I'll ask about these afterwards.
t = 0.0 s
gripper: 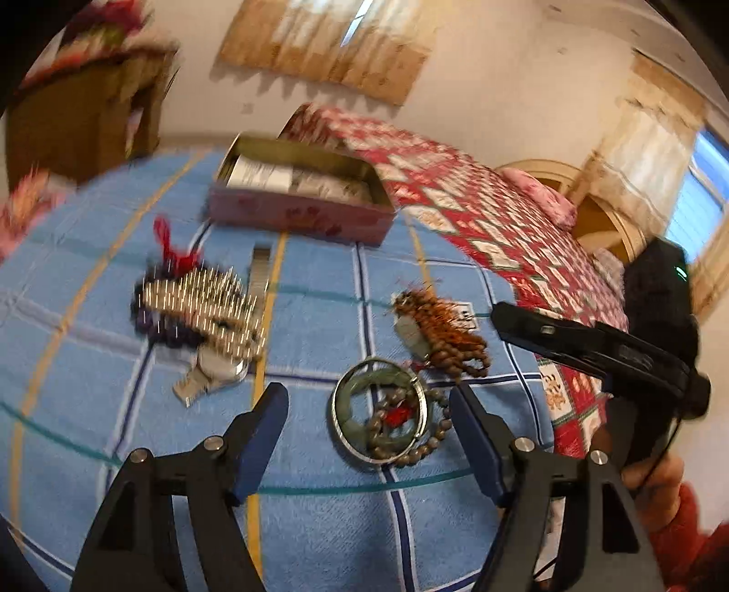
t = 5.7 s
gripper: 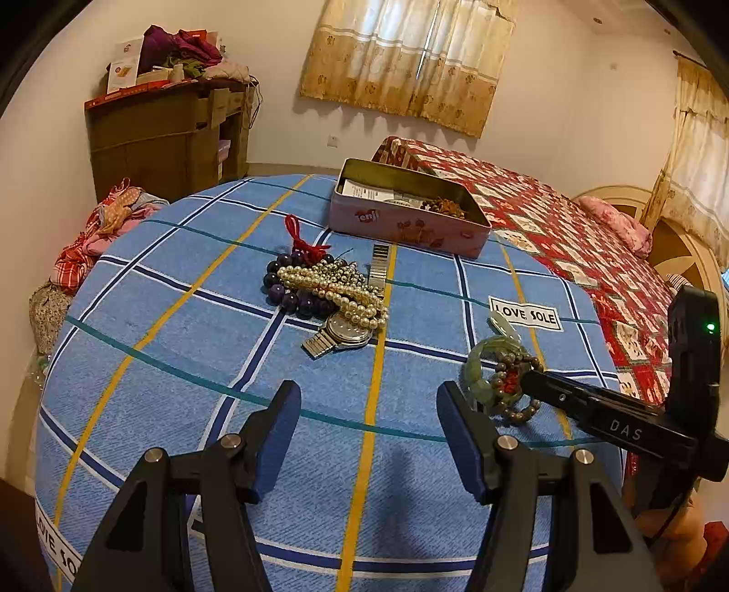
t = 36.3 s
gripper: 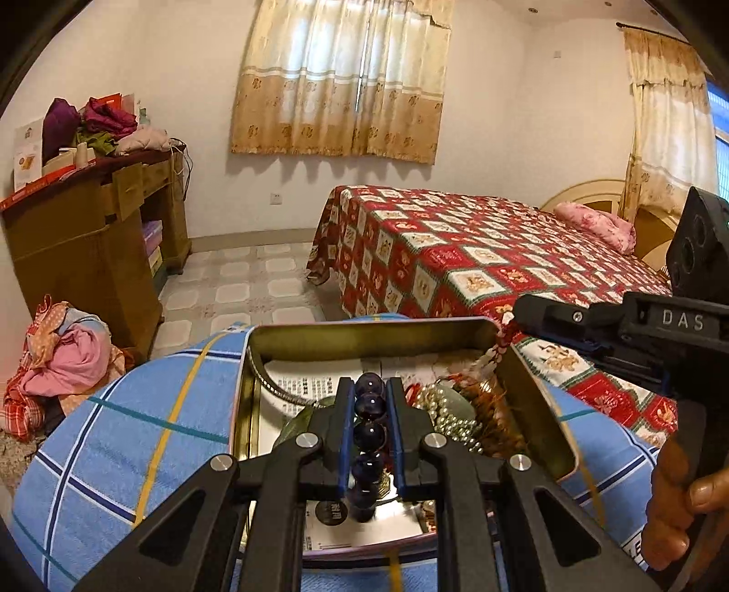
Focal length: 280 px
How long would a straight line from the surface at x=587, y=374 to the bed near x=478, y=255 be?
I'd say 0.33 m.
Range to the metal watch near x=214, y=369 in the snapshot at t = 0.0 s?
Looks like 0.14 m.
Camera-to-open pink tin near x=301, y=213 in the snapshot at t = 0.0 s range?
I'd estimate 0.25 m.
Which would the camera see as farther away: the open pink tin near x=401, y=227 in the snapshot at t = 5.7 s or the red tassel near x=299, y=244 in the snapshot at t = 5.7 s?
The open pink tin sits farther back.
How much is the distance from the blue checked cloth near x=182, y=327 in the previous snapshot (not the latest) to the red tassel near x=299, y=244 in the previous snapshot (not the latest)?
Estimated: 0.13 m.
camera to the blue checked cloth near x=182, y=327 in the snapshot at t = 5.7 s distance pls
Roughly 0.17 m from the viewpoint.
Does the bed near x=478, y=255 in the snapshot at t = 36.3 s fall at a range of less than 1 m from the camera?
Yes
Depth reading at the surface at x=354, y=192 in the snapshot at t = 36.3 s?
Close to 0.95 m.
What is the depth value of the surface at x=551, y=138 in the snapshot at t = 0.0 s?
Estimated at 1.63 m.
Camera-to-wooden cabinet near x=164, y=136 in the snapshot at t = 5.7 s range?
I'd say 0.70 m.
